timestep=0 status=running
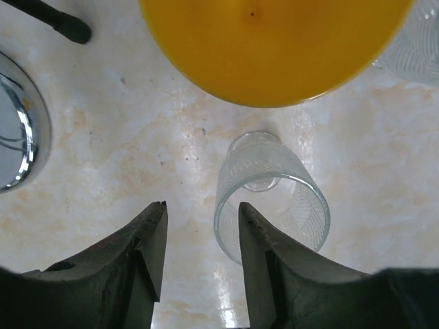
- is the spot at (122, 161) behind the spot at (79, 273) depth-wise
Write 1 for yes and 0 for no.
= 1
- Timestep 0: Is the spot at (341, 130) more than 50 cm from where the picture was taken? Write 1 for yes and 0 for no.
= 0
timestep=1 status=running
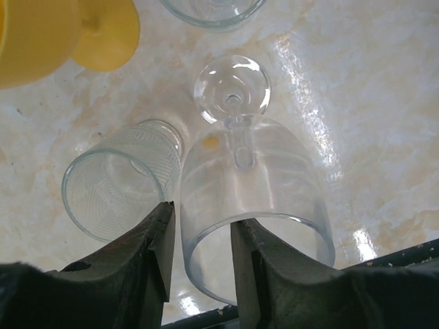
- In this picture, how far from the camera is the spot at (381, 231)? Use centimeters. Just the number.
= 31.1
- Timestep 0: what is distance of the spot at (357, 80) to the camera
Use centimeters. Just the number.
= 25.2
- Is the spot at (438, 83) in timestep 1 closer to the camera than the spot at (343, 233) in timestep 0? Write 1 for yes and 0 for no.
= 1
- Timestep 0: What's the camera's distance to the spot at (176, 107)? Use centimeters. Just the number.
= 26.6
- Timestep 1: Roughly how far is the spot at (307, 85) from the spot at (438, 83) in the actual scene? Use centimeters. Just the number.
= 11.0
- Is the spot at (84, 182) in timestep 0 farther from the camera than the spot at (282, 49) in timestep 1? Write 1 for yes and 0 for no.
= 1
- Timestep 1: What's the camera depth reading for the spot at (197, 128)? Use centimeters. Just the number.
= 28.3
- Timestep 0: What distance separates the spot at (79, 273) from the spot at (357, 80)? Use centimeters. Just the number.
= 25.7
